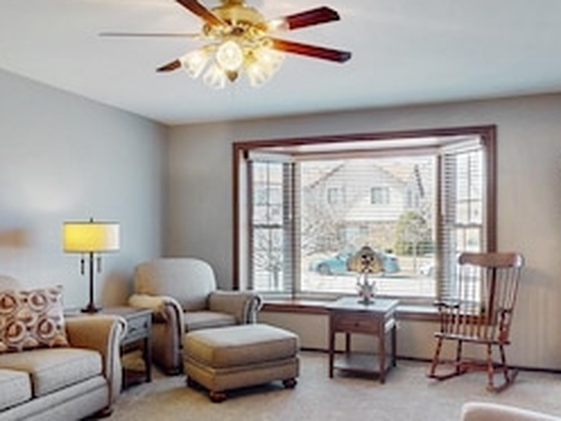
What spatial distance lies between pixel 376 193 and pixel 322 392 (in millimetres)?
2226

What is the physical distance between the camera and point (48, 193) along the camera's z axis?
4.48 m

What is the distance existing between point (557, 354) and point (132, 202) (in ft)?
13.3

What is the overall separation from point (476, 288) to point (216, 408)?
8.62 ft

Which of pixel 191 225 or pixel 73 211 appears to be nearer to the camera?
pixel 73 211

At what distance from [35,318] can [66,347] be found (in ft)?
0.89

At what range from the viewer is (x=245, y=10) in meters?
2.71

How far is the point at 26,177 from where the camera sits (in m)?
4.27

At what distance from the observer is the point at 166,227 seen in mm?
6110

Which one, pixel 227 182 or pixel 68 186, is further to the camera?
pixel 227 182

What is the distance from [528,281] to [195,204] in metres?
3.29

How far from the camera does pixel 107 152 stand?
5.17m

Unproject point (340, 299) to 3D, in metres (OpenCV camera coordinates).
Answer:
(0.58, 0.89, 5.61)

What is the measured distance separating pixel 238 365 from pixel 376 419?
1022 mm

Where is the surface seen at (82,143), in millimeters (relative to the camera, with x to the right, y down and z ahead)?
(-1703, -560, 4843)

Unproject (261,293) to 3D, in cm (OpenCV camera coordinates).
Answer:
(-22, 88, 594)

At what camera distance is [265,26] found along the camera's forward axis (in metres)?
2.74

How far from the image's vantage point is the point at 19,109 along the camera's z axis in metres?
4.21

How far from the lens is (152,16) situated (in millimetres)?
3039

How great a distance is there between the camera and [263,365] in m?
4.13
